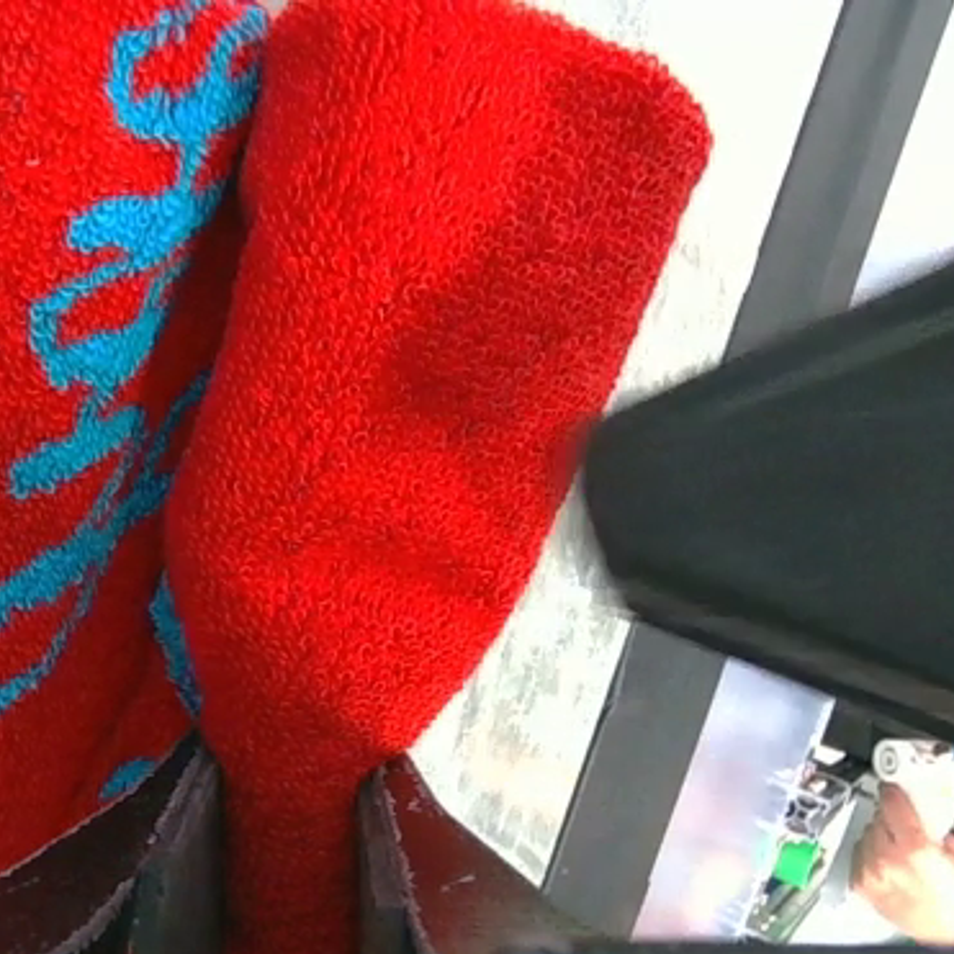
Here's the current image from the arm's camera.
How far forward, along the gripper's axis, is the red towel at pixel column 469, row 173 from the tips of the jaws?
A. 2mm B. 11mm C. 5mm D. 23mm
D. 23mm
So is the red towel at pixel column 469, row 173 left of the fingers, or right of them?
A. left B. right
B. right
